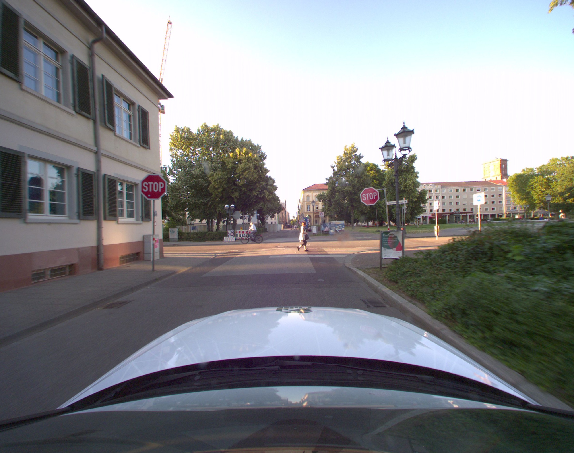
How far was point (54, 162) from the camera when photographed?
610cm

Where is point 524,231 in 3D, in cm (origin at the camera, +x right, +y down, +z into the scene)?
(618, 15, 568)

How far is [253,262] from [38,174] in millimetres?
6909

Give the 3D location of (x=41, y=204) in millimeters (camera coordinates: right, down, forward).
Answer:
(-7315, -605, 6307)

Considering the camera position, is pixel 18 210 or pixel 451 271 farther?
pixel 18 210

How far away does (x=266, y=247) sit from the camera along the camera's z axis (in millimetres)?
14368

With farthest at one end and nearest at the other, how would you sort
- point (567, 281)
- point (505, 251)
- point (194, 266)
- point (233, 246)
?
point (233, 246), point (194, 266), point (505, 251), point (567, 281)

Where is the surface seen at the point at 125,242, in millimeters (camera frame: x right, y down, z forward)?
(-6604, 689, 8555)

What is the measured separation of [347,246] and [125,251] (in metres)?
11.8

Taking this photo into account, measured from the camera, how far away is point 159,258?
10.2 metres

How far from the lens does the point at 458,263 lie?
4.50m

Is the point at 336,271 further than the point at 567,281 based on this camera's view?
Yes

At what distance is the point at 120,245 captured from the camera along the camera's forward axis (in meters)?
8.29

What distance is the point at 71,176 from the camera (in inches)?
262

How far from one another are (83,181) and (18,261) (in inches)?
111

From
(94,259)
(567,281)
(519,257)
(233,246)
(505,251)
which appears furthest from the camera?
(233,246)

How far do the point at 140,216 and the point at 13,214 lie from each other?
14.4 feet

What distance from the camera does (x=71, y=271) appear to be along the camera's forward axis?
6.62m

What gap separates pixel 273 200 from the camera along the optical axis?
2705cm

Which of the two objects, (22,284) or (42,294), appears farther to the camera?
(22,284)

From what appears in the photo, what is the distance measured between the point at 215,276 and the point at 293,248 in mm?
7102

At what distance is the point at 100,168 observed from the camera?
7449 mm

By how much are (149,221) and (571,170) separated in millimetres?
97085
